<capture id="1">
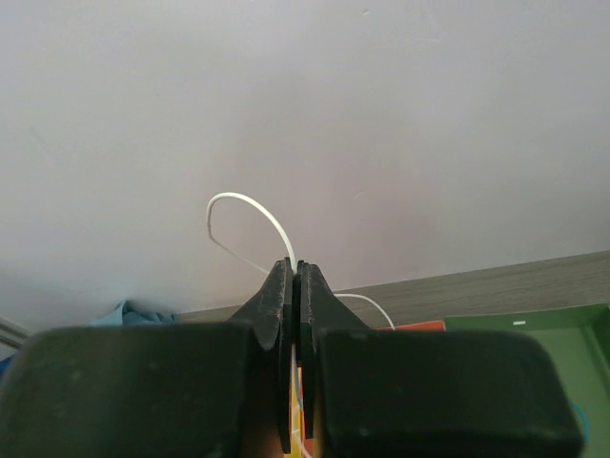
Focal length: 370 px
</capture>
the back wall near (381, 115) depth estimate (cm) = 34
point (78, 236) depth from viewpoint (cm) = 48
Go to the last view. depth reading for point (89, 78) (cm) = 31
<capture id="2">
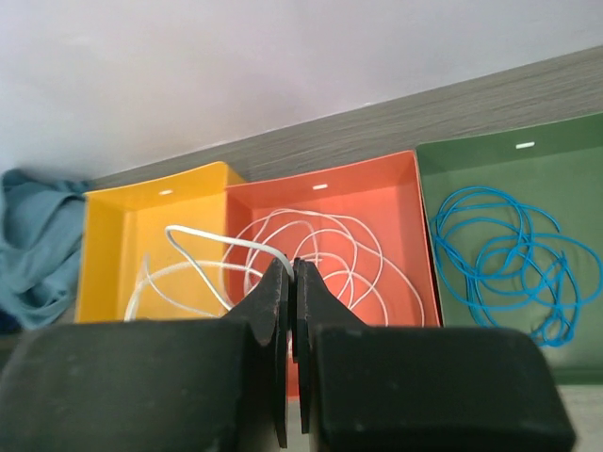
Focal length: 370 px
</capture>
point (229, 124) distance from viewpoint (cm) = 43
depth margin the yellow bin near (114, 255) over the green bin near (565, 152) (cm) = 11
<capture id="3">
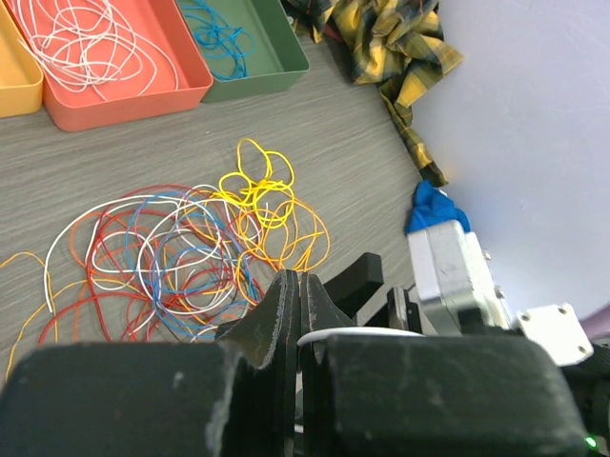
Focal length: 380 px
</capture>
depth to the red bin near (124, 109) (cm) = 43
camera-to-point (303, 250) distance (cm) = 56
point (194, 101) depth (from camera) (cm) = 49
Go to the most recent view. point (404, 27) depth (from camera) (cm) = 62
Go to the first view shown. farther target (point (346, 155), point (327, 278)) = point (327, 278)
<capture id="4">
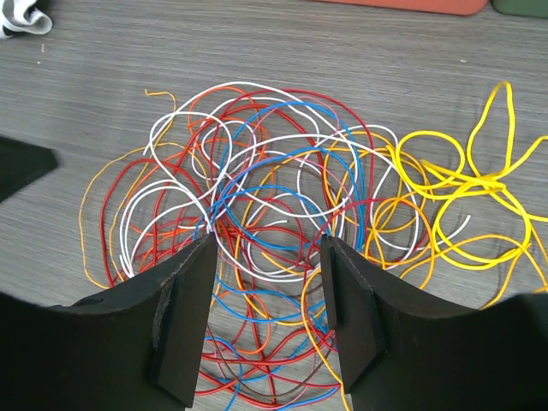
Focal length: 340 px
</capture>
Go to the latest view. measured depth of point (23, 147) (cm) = 20
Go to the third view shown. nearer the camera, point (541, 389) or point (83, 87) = point (541, 389)
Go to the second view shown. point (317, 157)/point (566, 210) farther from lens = point (317, 157)
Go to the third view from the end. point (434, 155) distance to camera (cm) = 33
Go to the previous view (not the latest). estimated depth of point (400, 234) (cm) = 70
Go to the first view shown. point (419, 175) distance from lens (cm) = 40
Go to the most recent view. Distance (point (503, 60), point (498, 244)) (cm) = 15
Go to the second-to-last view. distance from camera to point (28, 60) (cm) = 38
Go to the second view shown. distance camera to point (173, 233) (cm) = 45
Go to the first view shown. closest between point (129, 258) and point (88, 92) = point (88, 92)
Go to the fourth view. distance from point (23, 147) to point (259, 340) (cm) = 22
